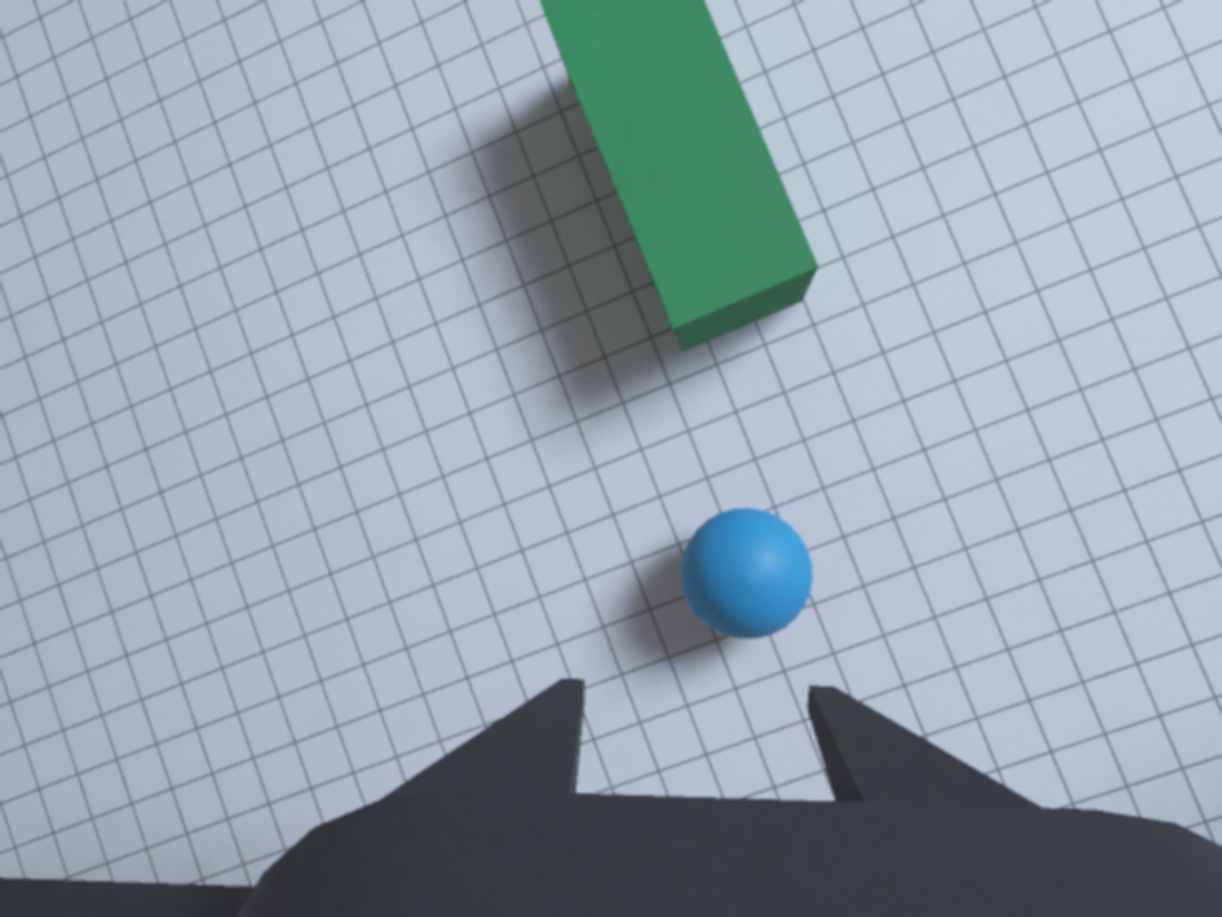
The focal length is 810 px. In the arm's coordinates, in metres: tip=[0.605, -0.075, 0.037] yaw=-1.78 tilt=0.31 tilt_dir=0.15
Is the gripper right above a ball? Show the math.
Ball: pixel (747, 574)
Spot straight below the gripper: (708, 585)
Offset right in the image ≈ 0.010 m
Offset up in the image ≈ 0.004 m
Image right, in the arm's axes = (cos(yaw), sin(yaw)) = (cos(-1.78), sin(-1.78)) = (-0.208, -0.978)
Image up, in the arm's axes = (-sin(yaw), cos(yaw)) = (0.978, -0.208)
Move = offset right × image right + offset up × image up = 0.010 × (-0.208, -0.978) + 0.004 × (0.978, -0.208) = (0.002, -0.011) m
Goal = tip + move = (0.605, -0.075) + (0.002, -0.011) = (0.607, -0.086) m
Distance to move = √(0.002² + (-0.011)²) = 0.011 m
Lined up (within 0.02 m)? 0.011 < 0.02, so yes
